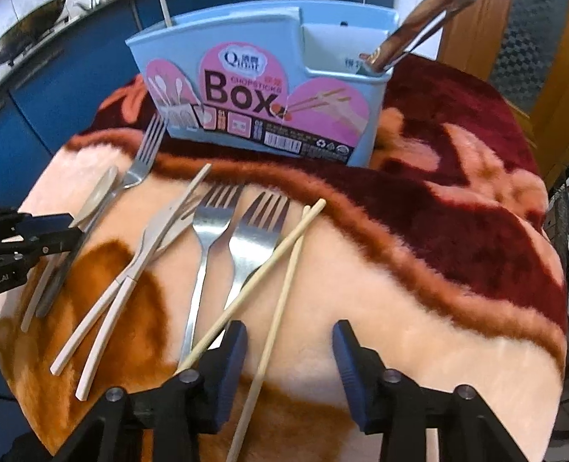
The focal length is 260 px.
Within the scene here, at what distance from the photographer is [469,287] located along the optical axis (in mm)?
119

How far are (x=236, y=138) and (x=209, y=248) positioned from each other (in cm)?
9.1

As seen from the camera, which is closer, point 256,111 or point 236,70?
point 236,70

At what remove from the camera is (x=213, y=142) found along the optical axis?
0.655ft

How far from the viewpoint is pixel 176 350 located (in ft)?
0.384

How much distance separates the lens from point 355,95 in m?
0.130

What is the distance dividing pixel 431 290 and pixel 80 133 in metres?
0.437

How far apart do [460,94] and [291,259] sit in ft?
0.995

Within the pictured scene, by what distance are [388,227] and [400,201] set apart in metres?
0.022

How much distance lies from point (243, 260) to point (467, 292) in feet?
0.418

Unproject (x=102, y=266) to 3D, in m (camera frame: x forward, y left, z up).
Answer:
(0.148, 0.126, -0.021)

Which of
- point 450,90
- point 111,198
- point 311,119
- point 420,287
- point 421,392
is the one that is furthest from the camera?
point 450,90

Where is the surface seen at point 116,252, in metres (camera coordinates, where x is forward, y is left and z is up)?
(0.153, 0.116, -0.012)

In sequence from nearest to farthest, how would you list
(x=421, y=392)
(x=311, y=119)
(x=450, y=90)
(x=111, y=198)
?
(x=421, y=392), (x=311, y=119), (x=111, y=198), (x=450, y=90)

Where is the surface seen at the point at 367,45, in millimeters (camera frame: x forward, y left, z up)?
(141, -56, 131)

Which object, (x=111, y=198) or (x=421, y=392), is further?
(x=111, y=198)

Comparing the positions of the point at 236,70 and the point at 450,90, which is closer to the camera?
the point at 236,70

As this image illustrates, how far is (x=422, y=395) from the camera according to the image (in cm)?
5.9

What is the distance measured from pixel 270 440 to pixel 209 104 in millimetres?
206

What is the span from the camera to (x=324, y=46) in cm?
15.4

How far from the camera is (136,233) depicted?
0.158 meters

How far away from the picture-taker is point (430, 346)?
106 mm

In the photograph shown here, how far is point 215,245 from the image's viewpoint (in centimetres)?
14.6
